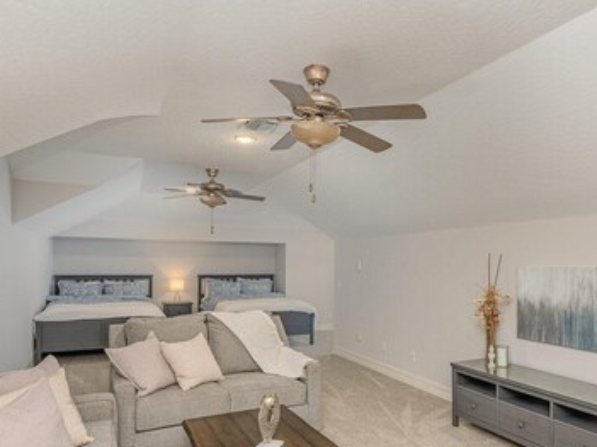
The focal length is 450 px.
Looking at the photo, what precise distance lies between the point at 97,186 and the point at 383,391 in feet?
13.1

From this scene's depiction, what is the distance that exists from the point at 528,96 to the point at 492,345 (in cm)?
221

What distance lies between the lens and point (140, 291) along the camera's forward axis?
25.9ft

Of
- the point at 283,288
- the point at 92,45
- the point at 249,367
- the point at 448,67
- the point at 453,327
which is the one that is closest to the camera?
the point at 92,45

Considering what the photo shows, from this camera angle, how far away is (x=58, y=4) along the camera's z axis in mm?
1518

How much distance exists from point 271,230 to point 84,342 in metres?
3.40

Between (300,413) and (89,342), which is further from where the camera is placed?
(89,342)

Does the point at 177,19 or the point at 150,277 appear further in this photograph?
the point at 150,277

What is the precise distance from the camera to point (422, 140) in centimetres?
355

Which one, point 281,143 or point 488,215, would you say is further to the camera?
point 488,215

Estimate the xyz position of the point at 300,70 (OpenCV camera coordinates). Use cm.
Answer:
(2, -84, 261)

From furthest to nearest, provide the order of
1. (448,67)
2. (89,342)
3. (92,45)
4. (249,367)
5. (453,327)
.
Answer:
(89,342) > (453,327) > (249,367) > (448,67) > (92,45)

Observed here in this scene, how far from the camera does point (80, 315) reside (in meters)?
6.24

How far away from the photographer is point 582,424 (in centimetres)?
281

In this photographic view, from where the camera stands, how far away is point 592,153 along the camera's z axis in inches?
107

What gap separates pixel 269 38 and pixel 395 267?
3.95 meters

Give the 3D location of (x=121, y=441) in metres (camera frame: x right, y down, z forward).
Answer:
(-1.14, 1.43, 2.92)

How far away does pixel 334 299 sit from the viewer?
7254mm

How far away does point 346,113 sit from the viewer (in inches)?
87.3

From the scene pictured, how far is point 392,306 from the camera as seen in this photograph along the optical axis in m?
5.64

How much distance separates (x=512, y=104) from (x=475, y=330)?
7.94ft

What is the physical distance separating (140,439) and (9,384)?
964 millimetres

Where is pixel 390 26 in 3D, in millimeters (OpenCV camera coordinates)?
(426, -882, 2113)
